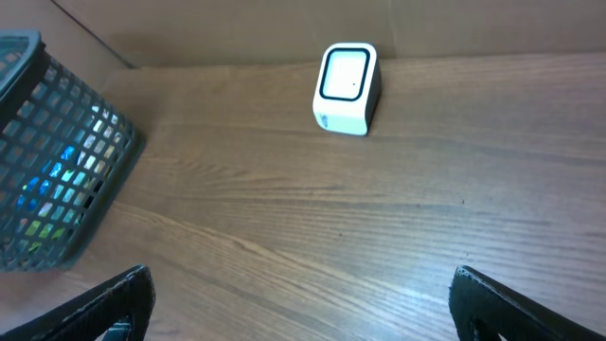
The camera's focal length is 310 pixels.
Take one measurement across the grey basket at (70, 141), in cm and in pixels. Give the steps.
True size ≈ 39.3 cm
Opposite edges: (71, 72), (71, 265)
Apparent size = 265 - 72 = 193 px
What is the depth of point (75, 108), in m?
0.567
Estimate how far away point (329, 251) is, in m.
0.445
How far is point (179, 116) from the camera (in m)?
0.723
